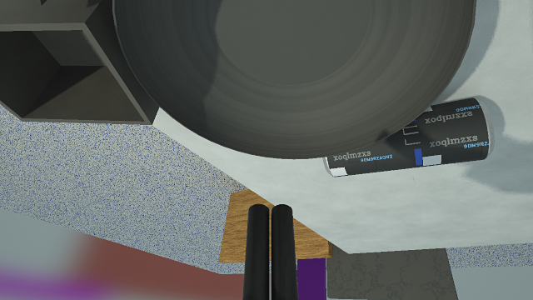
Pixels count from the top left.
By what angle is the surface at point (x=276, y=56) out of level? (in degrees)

0

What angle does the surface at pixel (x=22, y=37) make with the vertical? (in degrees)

0

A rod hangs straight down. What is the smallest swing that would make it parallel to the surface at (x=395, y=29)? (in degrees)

56

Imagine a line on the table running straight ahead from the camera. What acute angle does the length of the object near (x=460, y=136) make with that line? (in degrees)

62

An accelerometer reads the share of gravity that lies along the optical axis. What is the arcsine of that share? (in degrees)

33

